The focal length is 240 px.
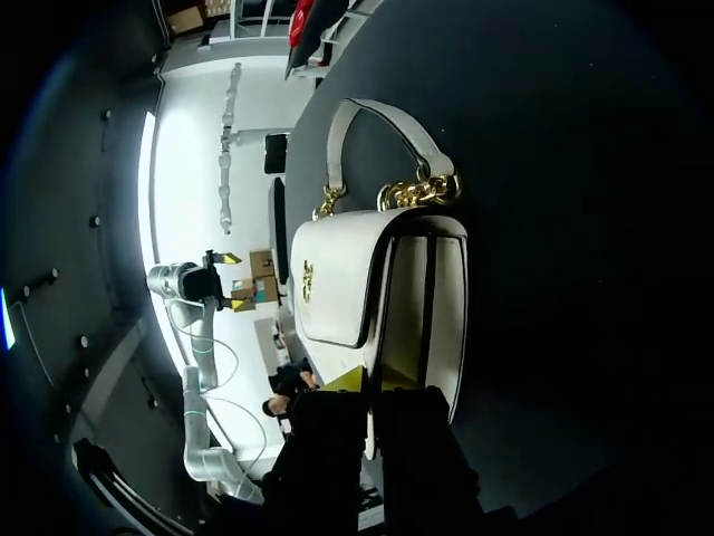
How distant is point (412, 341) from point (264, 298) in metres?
2.85

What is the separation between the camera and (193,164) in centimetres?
204.9

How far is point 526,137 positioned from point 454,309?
0.285 ft

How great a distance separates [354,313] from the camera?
11.3cm

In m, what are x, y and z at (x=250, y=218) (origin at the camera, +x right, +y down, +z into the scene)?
(-1.476, -0.722, 2.598)

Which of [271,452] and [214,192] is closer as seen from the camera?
[214,192]

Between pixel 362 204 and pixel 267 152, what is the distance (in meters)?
1.66

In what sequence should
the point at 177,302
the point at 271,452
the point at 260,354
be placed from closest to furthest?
1. the point at 177,302
2. the point at 260,354
3. the point at 271,452

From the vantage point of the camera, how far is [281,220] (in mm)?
1356

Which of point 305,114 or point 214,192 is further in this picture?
point 214,192

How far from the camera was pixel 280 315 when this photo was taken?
2.77 m

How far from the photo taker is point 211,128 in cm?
201.1

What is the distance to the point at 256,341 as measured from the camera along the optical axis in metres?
3.05

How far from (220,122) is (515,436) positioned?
3417 mm

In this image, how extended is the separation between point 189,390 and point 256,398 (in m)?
3.22

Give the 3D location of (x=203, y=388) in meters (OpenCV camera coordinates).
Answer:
(-0.681, 0.457, 0.710)

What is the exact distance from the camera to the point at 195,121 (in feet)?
6.15

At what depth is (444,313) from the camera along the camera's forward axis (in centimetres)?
11.5

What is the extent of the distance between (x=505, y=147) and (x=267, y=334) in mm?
3518

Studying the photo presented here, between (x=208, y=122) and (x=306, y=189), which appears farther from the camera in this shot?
(x=208, y=122)

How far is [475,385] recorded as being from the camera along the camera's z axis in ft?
0.36

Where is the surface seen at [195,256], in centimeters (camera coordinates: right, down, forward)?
(-216.9, -25.4, 235.7)

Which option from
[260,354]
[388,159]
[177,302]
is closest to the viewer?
[388,159]
